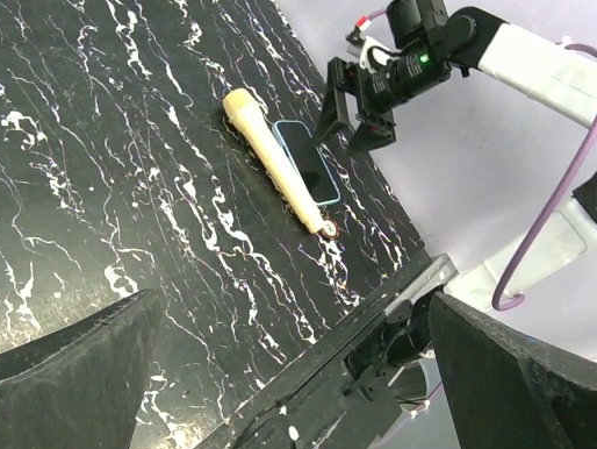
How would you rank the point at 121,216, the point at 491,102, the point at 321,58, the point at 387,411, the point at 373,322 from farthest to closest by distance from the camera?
the point at 321,58 → the point at 491,102 → the point at 373,322 → the point at 387,411 → the point at 121,216

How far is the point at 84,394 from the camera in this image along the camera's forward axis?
0.314ft

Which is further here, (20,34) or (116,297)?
(20,34)

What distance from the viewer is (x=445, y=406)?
0.711 metres

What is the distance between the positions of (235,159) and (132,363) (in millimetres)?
545

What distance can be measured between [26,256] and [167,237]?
0.486ft

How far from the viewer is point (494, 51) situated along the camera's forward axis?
0.514 meters

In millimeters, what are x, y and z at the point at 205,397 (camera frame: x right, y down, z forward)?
(-99, 182, 472)

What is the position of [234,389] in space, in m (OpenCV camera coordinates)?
(-0.071, 0.182, 0.497)

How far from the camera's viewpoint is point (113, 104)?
1.839ft

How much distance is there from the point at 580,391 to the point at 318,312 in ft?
1.850

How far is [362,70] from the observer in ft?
2.127

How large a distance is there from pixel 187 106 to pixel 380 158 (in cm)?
40.9

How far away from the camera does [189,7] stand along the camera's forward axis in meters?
0.735

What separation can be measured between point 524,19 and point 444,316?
0.719 meters

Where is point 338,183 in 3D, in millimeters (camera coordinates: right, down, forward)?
(69, -70, 783)

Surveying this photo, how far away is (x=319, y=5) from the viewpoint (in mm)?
894

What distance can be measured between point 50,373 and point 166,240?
45.5 cm

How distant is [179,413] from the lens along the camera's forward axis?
1.469ft

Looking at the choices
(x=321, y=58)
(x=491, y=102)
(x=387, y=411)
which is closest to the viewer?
(x=387, y=411)

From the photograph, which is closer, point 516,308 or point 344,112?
point 344,112

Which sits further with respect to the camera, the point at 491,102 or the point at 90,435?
the point at 491,102

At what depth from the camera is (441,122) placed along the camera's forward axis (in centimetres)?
81.0
